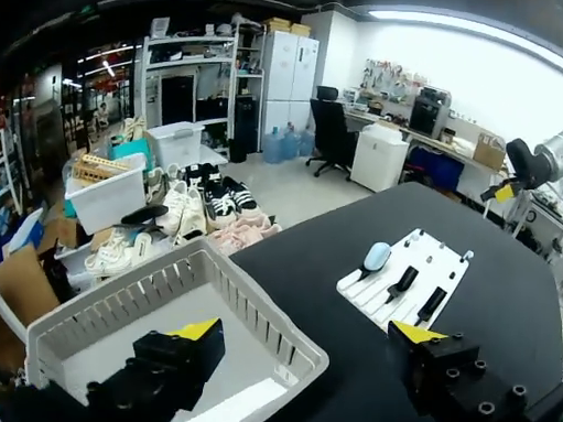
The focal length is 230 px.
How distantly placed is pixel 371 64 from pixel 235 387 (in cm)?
413.8

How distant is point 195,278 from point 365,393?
0.29 m

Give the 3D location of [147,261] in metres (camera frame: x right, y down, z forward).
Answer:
(-0.187, 0.063, 0.277)

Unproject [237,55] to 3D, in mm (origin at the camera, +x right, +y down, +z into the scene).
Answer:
(-674, -2190, 2703)

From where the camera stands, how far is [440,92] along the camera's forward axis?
2070 millimetres

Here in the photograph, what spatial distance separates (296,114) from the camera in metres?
3.44

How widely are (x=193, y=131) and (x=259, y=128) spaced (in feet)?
7.26

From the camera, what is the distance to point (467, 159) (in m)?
1.85

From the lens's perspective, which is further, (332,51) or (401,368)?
(332,51)

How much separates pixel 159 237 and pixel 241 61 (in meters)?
3.00

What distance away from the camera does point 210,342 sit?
3.37 inches

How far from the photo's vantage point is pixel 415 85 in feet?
8.41

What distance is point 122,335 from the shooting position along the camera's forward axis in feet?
0.81

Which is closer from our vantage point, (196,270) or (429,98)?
(196,270)

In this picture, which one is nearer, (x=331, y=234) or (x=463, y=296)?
(x=463, y=296)

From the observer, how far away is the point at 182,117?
2549 mm

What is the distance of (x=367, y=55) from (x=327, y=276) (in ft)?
13.26

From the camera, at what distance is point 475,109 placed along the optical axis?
1.96 metres

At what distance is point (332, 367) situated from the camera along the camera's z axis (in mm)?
232

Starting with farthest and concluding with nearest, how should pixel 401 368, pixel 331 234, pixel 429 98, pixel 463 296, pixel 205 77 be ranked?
pixel 205 77, pixel 429 98, pixel 331 234, pixel 463 296, pixel 401 368

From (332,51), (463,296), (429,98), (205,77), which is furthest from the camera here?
(332,51)

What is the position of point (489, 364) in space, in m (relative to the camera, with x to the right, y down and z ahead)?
(0.317, 0.229, 0.186)

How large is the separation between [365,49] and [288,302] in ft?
13.77
